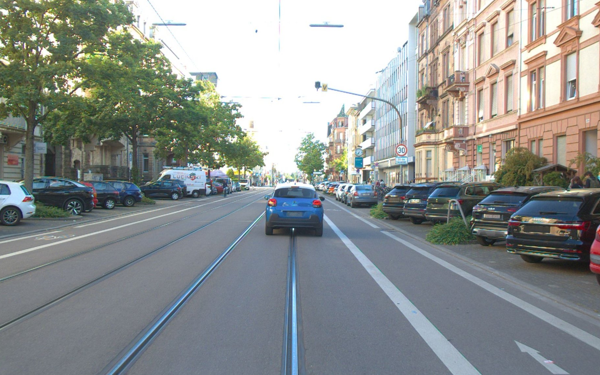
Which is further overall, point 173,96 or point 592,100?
point 173,96

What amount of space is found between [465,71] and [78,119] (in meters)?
26.6

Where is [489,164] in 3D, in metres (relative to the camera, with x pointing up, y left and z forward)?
(1.41, -12.35, 34.24)

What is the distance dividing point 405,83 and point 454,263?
51.7 m

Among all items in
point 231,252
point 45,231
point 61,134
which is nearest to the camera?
point 231,252

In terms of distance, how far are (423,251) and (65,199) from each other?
16.7 metres

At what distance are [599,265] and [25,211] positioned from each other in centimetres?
1762

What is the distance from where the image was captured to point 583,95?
2315 centimetres

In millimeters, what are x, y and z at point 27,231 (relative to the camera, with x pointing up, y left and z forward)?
(-1361, 8754, 17194)

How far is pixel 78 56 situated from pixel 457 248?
16286 millimetres

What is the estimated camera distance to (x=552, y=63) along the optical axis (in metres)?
25.9

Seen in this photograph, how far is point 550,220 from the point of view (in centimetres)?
960

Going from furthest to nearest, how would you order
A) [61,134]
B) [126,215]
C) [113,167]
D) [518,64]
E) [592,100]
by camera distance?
[113,167]
[61,134]
[518,64]
[126,215]
[592,100]

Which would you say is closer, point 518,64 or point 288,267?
point 288,267

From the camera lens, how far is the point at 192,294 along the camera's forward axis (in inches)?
290

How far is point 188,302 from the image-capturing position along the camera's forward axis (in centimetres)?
687

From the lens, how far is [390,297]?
23.9ft

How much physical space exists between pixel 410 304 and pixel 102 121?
2934cm

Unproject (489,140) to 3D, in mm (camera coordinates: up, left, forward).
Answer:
(2899, -12364, 34279)

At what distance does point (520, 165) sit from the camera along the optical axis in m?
26.3

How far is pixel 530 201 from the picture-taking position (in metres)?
10.4

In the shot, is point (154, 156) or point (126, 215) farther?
point (154, 156)

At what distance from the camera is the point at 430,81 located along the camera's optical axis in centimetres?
4957
